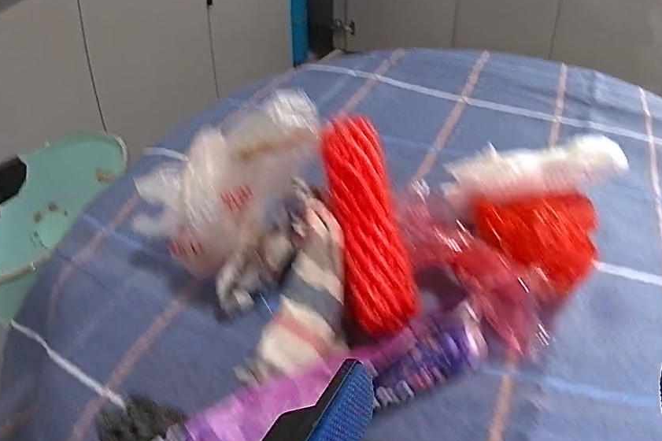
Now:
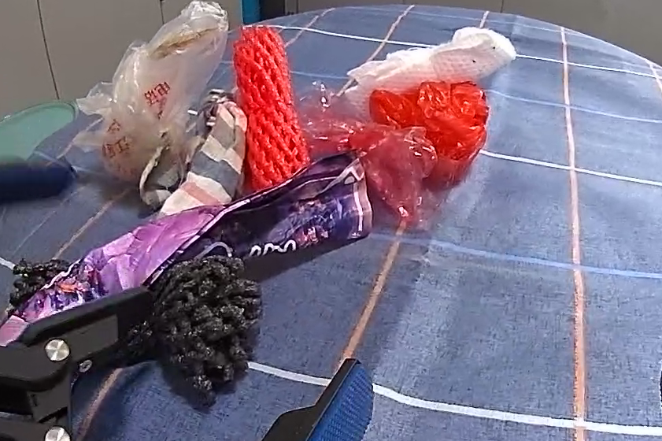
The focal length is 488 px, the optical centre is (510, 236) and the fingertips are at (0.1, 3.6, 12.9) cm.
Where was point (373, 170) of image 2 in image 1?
[485, 300]
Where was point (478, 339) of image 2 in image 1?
out of view
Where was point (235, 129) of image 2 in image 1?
[330, 243]
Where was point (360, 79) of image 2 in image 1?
[462, 180]
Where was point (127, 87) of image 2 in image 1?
[200, 187]
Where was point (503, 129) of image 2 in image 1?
[599, 230]
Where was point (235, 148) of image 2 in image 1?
[333, 269]
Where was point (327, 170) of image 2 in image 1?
[441, 306]
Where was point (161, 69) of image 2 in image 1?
[243, 173]
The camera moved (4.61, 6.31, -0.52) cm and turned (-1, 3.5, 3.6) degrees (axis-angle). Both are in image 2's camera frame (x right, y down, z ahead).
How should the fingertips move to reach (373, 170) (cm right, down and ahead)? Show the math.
Same point in image 1: (485, 300)
Lens distortion: small
With the camera's turn undone = (485, 300) rotated by (1, -3.5, -3.6) degrees = (459, 294)
Shift in y = 294 - 170 = 124 px
Pixels from centre = 294 - 236 = 58 px
Depth = (focal length * move down - pixels from centre * move ahead) / shift = (488 * 6.31 - 58 * (-0.52)) / 124 = (3079.28 - (-30.16)) / 124 = 3109.44 / 124 = 25.1 cm
Right of the camera ≈ -7.3 cm
Down from the camera ≈ -3.5 cm
Offset = (right, down, depth) - fingertips = (-7.3, -3.5, 25.1) - (0.1, 3.6, 12.9) = (-7.4, -7.1, 12.2) cm
Would the fingertips close on that exact spot? no
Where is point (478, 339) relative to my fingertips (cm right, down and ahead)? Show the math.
Same point in image 1: out of view, so can't triangulate
Depth ≈ 19.6 cm
Right of the camera = (x - centre x) * depth / focal length = (478 - 510) * 19.6 / 488 = -1.3 cm
Down from the camera = (y - centre y) * depth / focal length = (339 - 236) * 19.6 / 488 = 4.1 cm
Offset = (right, down, depth) - fingertips = (-1.3, 4.1, 19.6) - (0.1, 3.6, 12.9) = (-1.4, 0.5, 6.7) cm
Would the fingertips close on that exact spot? no
